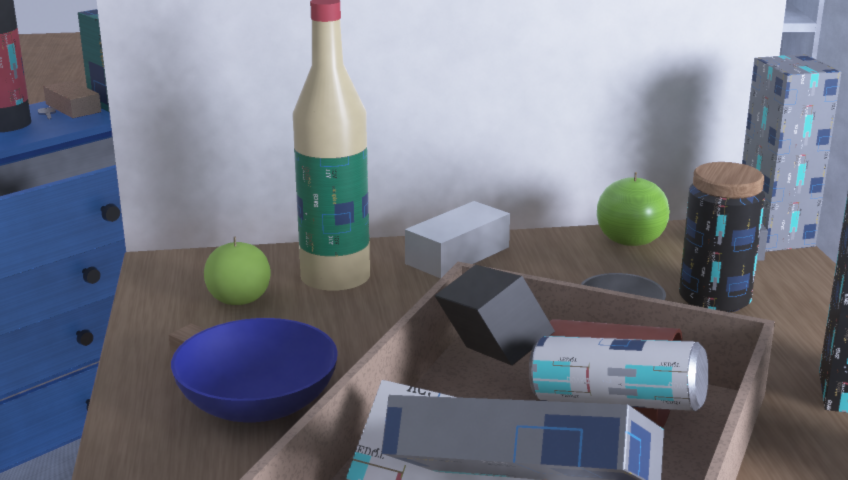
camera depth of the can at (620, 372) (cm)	89.0
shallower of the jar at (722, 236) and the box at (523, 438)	box
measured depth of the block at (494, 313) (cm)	95.1
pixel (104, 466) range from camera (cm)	93.7
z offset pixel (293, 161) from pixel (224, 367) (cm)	33.8
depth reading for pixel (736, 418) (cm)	86.3
